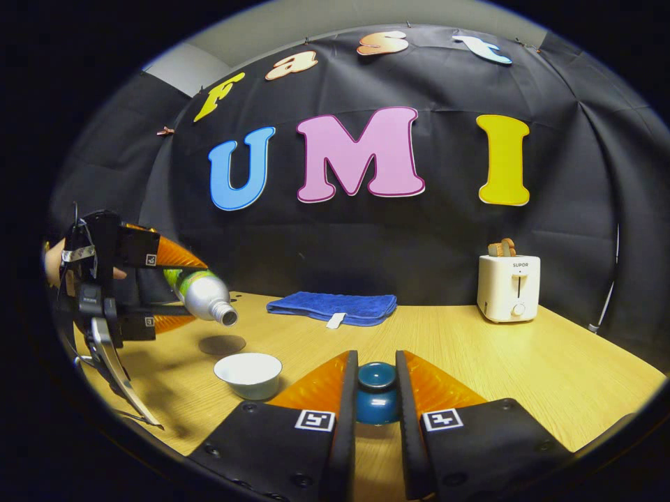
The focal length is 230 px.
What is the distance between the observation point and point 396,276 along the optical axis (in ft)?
2.076

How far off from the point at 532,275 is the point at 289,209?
69.7 cm

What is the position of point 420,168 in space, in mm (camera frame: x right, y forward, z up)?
(222, 535, 258)

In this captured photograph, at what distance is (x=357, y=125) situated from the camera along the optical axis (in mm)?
574

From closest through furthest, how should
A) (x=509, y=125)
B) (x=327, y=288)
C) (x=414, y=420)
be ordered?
(x=414, y=420)
(x=509, y=125)
(x=327, y=288)

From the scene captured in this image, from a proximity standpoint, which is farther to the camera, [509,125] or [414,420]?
[509,125]

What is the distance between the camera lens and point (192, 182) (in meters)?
0.843

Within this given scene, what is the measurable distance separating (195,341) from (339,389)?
0.428 m

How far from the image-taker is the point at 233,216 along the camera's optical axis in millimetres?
791

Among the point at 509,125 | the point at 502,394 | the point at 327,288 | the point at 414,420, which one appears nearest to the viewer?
the point at 414,420

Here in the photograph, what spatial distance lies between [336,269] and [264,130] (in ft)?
2.046

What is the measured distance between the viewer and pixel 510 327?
1.095ft

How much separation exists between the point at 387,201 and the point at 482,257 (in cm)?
31.5

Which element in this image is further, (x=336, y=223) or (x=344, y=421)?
(x=336, y=223)

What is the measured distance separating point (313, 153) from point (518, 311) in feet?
2.373

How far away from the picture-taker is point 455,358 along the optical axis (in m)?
0.275

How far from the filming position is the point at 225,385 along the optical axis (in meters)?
0.225

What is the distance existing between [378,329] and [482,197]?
46.4 centimetres

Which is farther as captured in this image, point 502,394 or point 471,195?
point 471,195

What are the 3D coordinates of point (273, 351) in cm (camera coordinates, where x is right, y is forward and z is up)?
(-12.1, 36.8, -20.6)

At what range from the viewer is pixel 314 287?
29.30 inches

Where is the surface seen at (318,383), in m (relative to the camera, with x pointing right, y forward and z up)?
(-0.012, 0.099, -0.078)

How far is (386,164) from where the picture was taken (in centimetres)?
56.7
